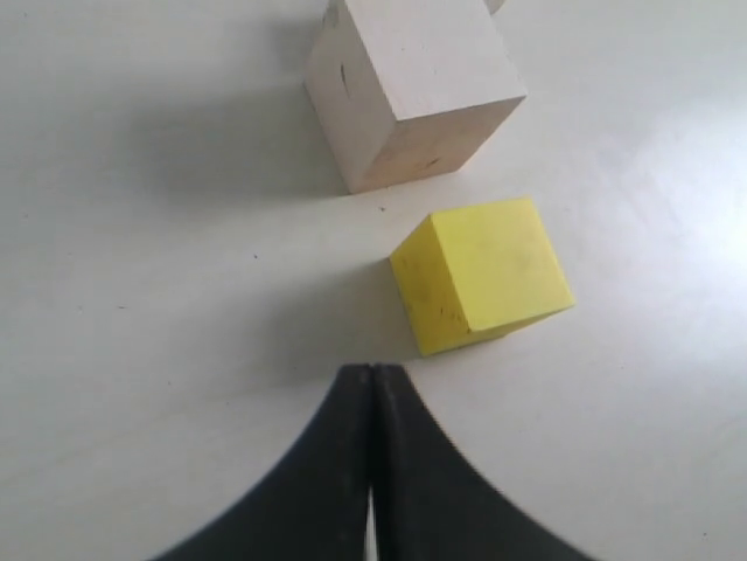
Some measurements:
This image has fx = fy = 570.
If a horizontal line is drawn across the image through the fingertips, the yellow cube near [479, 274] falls above it.
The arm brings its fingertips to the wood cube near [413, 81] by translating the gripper 1.8 centimetres right, 5.3 centimetres up and 18.4 centimetres forward.
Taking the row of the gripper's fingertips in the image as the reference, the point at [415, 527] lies below it.
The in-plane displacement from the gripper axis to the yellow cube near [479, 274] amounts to 4.9 centimetres right and 3.1 centimetres down.
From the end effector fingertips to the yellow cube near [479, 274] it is 15.8 centimetres.
